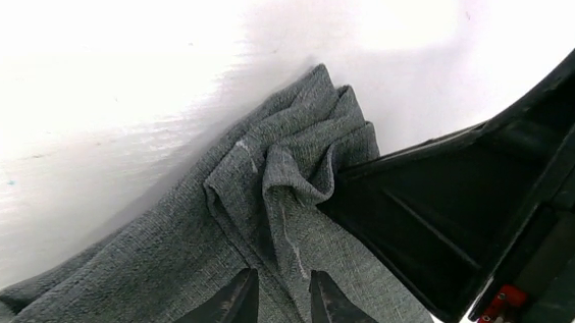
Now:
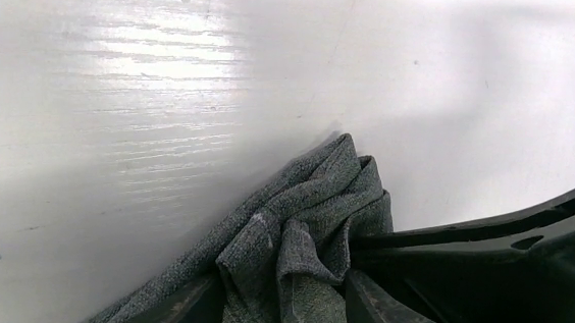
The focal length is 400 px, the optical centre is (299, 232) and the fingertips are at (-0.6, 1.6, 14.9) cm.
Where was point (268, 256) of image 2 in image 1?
[254, 181]
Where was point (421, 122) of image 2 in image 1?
[401, 55]
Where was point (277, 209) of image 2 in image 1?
[258, 136]
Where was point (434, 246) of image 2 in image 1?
[408, 151]
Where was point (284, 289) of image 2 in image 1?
[270, 204]
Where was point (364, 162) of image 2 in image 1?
[342, 91]
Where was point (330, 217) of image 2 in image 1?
[312, 142]
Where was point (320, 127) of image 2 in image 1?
[297, 62]
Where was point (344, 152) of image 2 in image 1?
[318, 80]
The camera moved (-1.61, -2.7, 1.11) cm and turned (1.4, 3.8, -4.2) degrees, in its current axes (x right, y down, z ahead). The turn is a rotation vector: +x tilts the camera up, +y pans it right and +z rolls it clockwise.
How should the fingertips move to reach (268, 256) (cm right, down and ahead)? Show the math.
Same point in image 1: (254, 181)
Lens distortion: small
Without the rotation = (254, 181) rotated by (-1.4, -3.8, 4.2) degrees = (231, 186)
Parallax in y = 186 − 256 = -70 px
Pixels from centre = 186 − 232 = -46 px
Depth = (focal length × move down − pixels from centre × move ahead) / parallax = (400 × (-2.7) − (-46) × 1.11) / (-70) = (-1080 − (-51.06)) / (-70) = -1028.94 / (-70) = 14.7 cm
Right of the camera = (x − centre x) × depth / focal length = (268 − 299) × 14.7 / 400 = -1.1 cm
Down from the camera = (y − centre y) × depth / focal length = (256 − 232) × 14.7 / 400 = 0.9 cm
Offset = (right, down, depth) − fingertips = (-1.1, 0.9, 14.7) − (-0.6, 1.6, 14.9) = (-0.5, -0.7, -0.2) cm
Between the fingers? yes
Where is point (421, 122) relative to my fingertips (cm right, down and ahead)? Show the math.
Same point in image 1: (401, 55)
Lens distortion: small
Without the rotation = (401, 55) rotated by (-1.4, -3.8, 4.2) degrees = (384, 76)
Parallax in y = 76 − 122 = -46 px
Pixels from centre = 76 − 232 = -156 px
Depth = (focal length × move down − pixels from centre × move ahead) / parallax = (400 × (-2.7) − (-156) × 1.11) / (-46) = (-1080 − (-173.16)) / (-46) = -906.84 / (-46) = 19.7 cm
Right of the camera = (x − centre x) × depth / focal length = (421 − 299) × 19.7 / 400 = 6.0 cm
Down from the camera = (y − centre y) × depth / focal length = (122 − 232) × 19.7 / 400 = -5.4 cm
Offset = (right, down, depth) − fingertips = (6.0, -5.4, 19.7) − (-0.6, 1.6, 14.9) = (6.6, -7.0, 4.8) cm
Between the fingers? no
